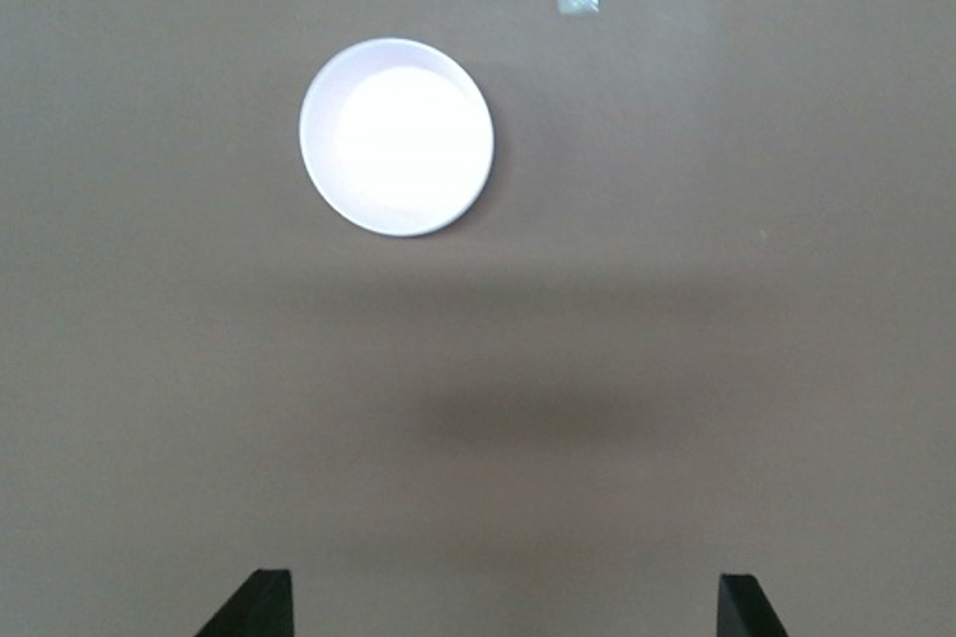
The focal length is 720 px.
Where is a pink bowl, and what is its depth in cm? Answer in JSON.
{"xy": [397, 138], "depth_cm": 48.7}
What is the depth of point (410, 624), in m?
0.59
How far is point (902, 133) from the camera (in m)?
0.49
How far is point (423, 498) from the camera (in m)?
0.56
